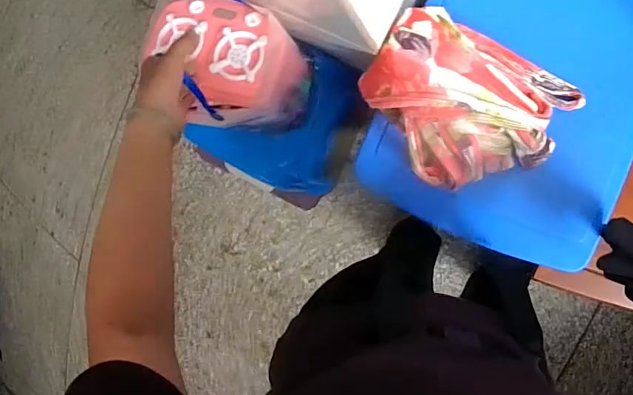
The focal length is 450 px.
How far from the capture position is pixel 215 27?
0.58 m

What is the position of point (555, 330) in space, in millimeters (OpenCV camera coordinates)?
(697, 447, 1224)

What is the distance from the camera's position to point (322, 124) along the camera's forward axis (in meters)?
0.83

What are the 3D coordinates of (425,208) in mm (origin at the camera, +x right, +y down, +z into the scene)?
(150, 15, 618)

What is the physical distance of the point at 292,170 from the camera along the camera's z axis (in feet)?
2.85

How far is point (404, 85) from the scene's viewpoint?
50.9cm

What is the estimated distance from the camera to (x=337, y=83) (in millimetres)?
802

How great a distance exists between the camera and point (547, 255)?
1.929 ft

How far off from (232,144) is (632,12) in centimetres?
70.7

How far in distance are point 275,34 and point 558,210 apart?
457mm

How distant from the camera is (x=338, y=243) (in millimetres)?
1378

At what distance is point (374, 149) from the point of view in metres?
0.62

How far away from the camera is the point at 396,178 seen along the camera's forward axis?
0.62m

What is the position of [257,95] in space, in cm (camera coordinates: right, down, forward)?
(-7.9, -12.8, 58.0)
